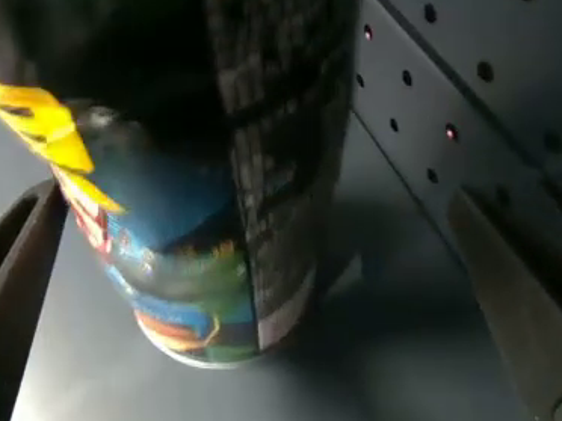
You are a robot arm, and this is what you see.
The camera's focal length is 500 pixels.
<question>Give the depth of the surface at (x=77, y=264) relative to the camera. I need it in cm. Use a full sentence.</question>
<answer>Looking through the camera, the surface at (x=77, y=264) is about 19.8 cm away.</answer>
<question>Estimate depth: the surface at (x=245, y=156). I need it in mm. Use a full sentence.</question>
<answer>Looking through the camera, the surface at (x=245, y=156) is about 74 mm away.</answer>
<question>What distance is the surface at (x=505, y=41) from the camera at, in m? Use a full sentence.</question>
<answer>The distance from the camera to the surface at (x=505, y=41) is 0.117 m.</answer>
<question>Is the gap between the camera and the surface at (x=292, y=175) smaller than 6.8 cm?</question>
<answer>No</answer>
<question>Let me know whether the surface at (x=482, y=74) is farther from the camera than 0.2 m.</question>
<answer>No</answer>
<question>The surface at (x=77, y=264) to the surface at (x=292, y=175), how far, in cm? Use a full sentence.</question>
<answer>The surface at (x=77, y=264) and the surface at (x=292, y=175) are 14.5 cm apart.</answer>
